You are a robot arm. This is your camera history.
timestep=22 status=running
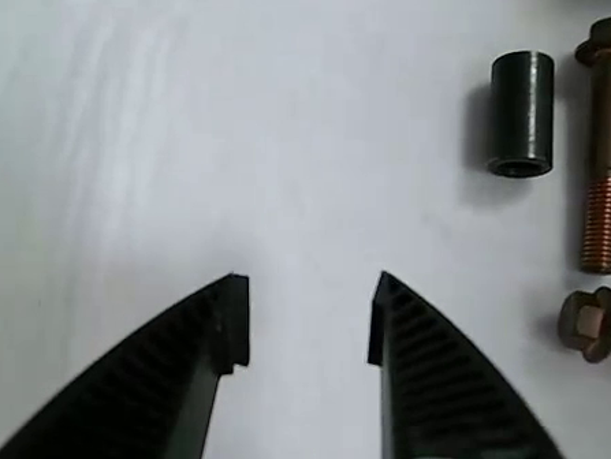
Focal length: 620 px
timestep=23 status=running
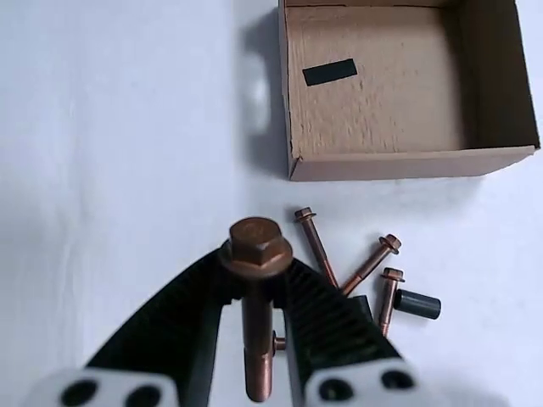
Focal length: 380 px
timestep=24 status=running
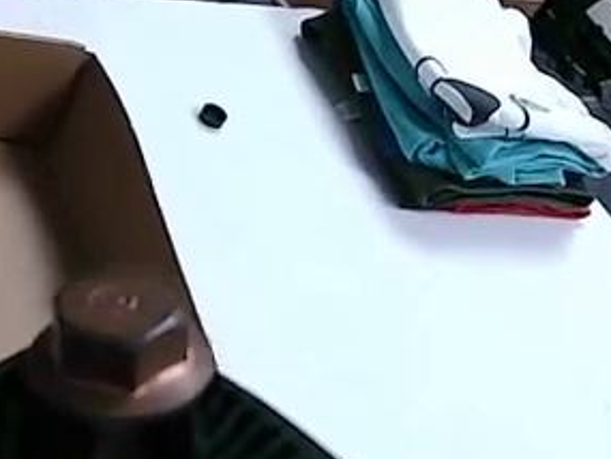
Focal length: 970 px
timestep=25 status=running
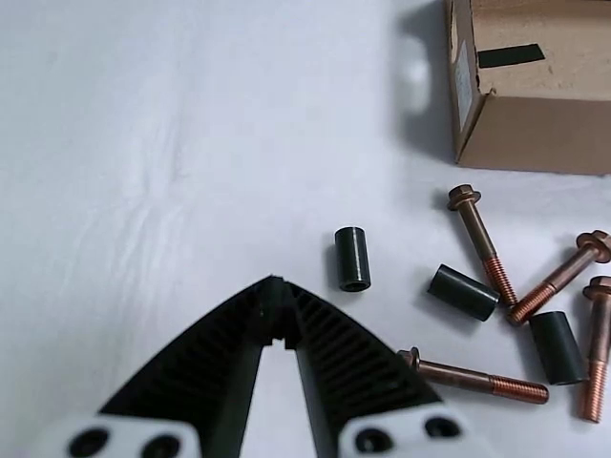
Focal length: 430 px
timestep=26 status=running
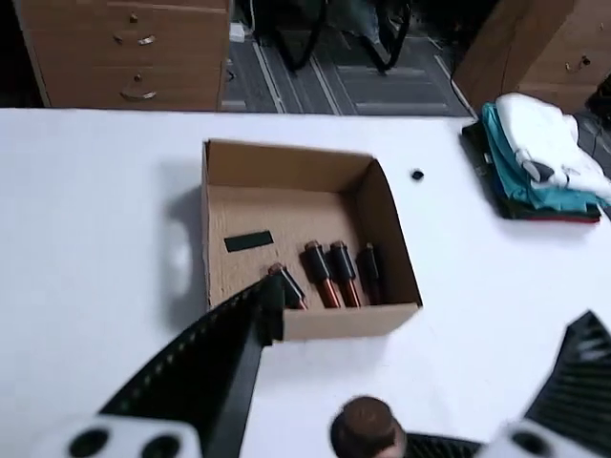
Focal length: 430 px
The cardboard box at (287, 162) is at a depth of 487 mm.
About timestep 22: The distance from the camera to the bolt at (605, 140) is 179 mm.
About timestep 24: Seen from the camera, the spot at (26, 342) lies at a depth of 408 mm.
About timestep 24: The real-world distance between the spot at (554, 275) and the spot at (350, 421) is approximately 239 mm.
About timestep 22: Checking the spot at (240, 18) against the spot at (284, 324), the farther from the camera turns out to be the spot at (240, 18).
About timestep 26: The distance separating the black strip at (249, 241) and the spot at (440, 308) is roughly 228 mm.
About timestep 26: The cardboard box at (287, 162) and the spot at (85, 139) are 233 mm apart.
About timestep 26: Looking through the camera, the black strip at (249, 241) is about 466 mm away.
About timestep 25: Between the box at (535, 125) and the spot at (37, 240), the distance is 314 mm.
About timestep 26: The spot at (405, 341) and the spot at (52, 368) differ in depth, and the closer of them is the spot at (52, 368).
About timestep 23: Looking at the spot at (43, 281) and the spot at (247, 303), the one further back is the spot at (43, 281).
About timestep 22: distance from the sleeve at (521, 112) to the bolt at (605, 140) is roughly 25 mm
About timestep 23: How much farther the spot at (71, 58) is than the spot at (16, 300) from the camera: 57 mm.
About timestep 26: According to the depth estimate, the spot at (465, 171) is 649 mm from the camera.
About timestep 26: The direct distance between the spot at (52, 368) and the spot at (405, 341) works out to 326 mm.
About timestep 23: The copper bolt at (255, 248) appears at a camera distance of 116 mm.
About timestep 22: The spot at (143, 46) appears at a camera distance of 225 mm.
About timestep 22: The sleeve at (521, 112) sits 177 mm from the camera.
